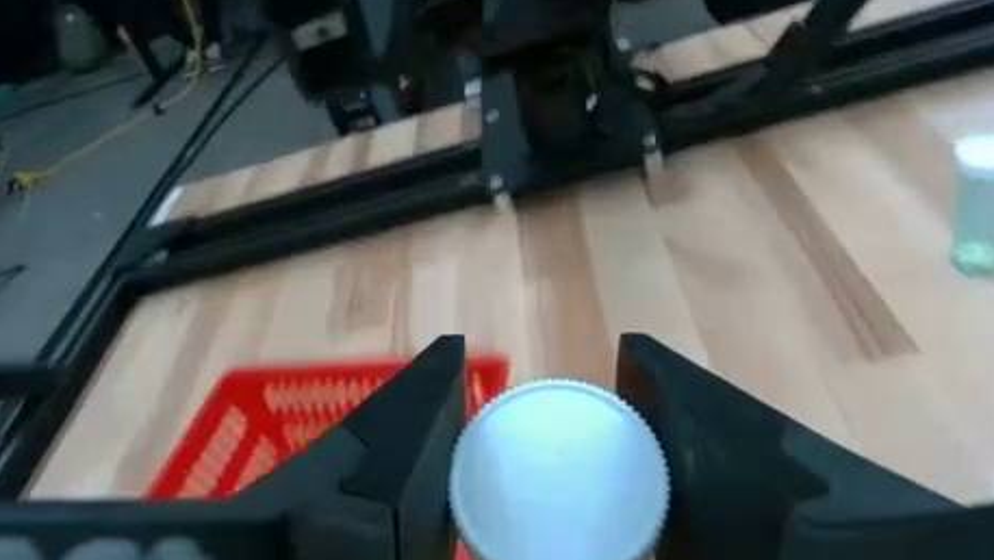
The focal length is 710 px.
> what's the x/y/z offset of the bottle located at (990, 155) from the fingertips in millimetres? camera axes: x right, y down, z forward
(210, -59, 194)
